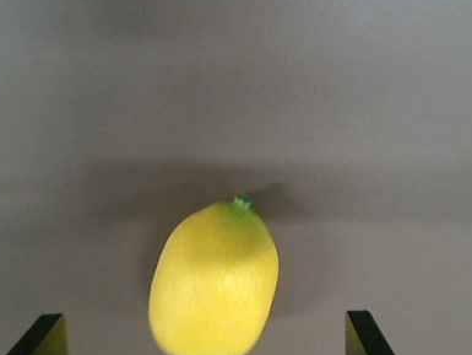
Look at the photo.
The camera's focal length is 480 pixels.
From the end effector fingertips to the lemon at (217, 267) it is 2.3 inches.
